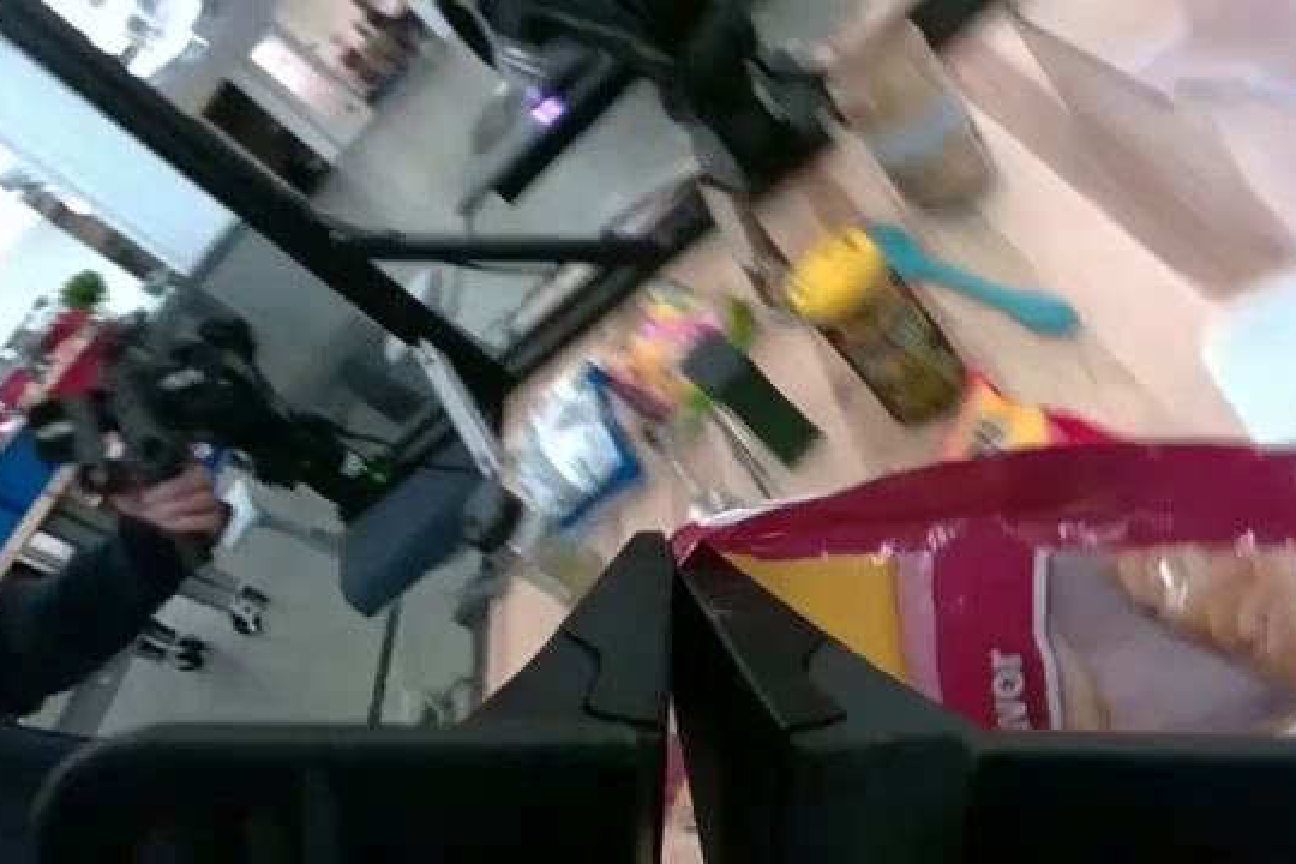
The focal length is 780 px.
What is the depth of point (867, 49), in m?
0.48
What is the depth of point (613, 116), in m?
1.19
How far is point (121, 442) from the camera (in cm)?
68.1
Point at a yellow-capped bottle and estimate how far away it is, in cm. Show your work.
Position in the image: (850, 298)
Opposite edges: (847, 359), (913, 297)
Span in pixels = sqrt((913 - 847)^2 + (359 - 297)^2) = 91 px
True span: about 4.5 cm
Depth = focal length * true span / span in pixels = 780 * 4.5 / 91 = 38.6 cm
